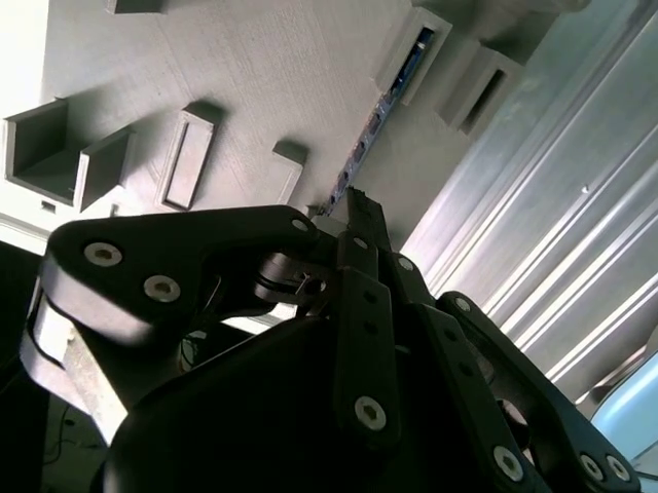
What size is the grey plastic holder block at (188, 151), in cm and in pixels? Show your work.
Physical span ≈ 5.9 cm
Endpoints: (169, 206), (205, 104)
Apparent span = sqrt((205 - 169)^2 + (206 - 104)^2) = 108 px
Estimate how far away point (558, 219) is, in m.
0.23
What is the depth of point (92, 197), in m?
0.20
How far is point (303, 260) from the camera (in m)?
0.12
